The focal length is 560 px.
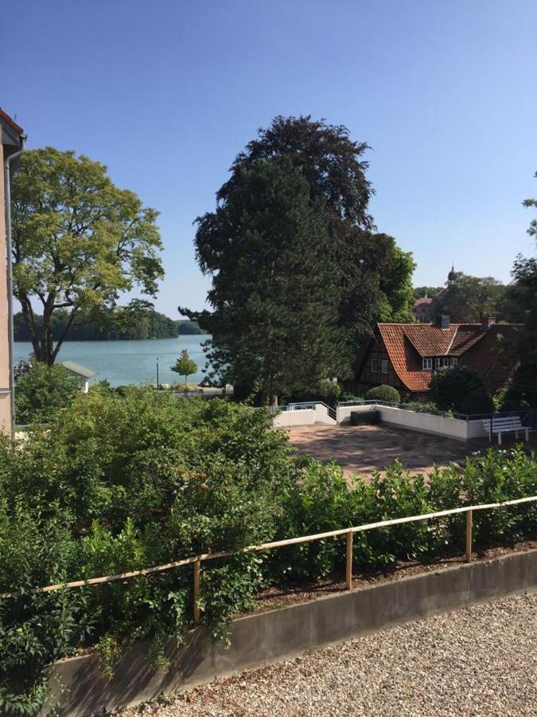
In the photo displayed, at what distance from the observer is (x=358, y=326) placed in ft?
110

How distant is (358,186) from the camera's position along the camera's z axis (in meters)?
32.8

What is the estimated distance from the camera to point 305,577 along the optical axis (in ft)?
20.9

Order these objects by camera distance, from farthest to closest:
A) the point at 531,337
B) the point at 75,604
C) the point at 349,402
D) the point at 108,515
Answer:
the point at 349,402
the point at 531,337
the point at 108,515
the point at 75,604

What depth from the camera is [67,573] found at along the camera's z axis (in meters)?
4.93

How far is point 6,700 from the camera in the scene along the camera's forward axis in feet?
14.1

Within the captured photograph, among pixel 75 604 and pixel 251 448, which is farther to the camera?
pixel 251 448

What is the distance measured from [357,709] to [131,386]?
819 cm

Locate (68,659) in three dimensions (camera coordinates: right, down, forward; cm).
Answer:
(-170, 254, 474)

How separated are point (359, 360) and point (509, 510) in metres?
31.2

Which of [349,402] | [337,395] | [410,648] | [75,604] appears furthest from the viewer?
[337,395]

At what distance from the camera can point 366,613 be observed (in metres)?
6.13

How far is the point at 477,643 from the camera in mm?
5996

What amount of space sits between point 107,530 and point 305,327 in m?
20.5

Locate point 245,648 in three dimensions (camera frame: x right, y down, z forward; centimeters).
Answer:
(-23, 283, 549)

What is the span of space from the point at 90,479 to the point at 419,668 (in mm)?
4208

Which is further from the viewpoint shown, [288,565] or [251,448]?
[251,448]

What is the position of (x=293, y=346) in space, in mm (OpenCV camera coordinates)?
(1242, -563, 27312)

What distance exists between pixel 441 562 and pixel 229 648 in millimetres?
3023

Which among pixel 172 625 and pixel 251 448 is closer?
pixel 172 625

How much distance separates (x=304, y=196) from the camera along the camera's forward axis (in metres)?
27.4

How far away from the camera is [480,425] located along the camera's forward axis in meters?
20.7

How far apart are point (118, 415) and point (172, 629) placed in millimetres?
4255
